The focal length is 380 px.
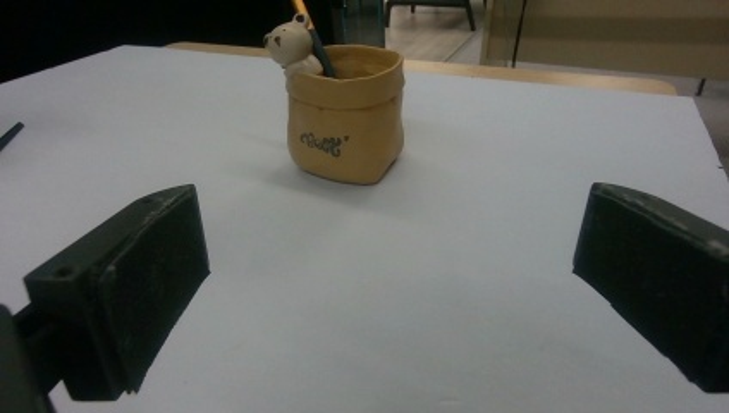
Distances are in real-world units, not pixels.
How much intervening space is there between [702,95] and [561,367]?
2.41 metres

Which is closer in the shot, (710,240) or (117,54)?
(710,240)

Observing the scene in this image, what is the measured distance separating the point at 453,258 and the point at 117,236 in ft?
0.55

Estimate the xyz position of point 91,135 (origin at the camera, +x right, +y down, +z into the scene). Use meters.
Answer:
(-0.269, -0.070, 0.366)

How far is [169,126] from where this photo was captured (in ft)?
1.22

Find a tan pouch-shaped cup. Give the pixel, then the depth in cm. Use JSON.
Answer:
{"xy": [346, 117], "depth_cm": 23.3}

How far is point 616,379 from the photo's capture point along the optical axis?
0.14 m

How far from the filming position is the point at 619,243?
0.261ft

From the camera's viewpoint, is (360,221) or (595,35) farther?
(595,35)

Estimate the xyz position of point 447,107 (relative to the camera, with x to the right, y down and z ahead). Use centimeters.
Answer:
(8.0, -9.4, 35.8)

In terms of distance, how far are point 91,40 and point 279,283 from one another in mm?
1433

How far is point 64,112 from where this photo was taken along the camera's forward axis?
419 mm

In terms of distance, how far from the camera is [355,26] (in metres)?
1.82

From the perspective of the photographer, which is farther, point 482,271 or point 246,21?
point 246,21

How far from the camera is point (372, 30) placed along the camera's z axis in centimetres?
199.9

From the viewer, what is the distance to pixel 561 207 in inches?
9.06

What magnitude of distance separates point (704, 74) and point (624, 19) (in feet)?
1.04

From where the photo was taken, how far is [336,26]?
155.6 centimetres
